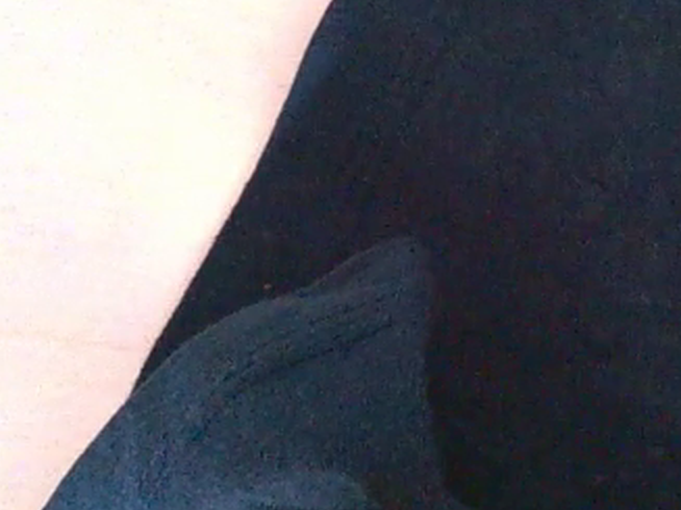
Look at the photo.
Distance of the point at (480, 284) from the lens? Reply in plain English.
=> The distance from the camera to the point at (480, 284) is 14.8 centimeters.
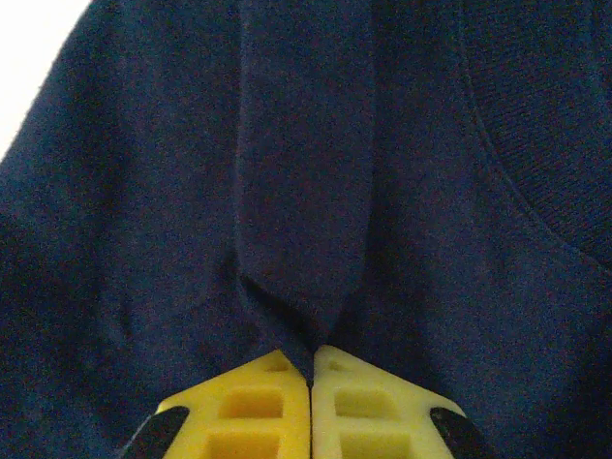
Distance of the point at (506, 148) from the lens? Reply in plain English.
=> The distance from the camera to the point at (506, 148) is 9.4 centimeters.
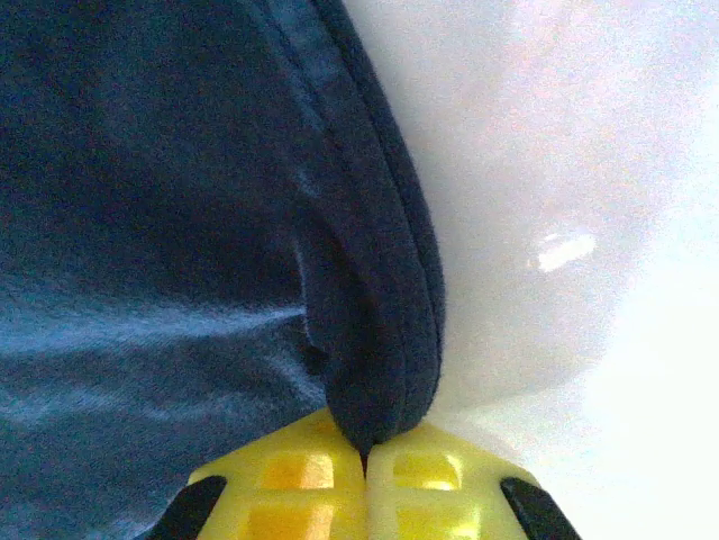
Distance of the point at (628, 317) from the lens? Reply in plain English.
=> The distance from the camera to the point at (628, 317) is 8.0 centimeters.
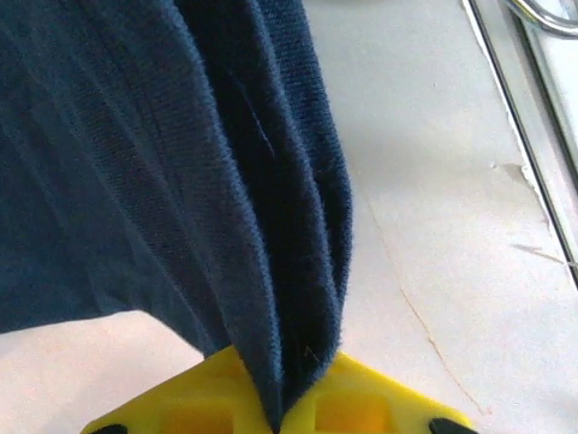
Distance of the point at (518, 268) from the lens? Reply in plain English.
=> The distance from the camera to the point at (518, 268) is 16.7 centimeters.
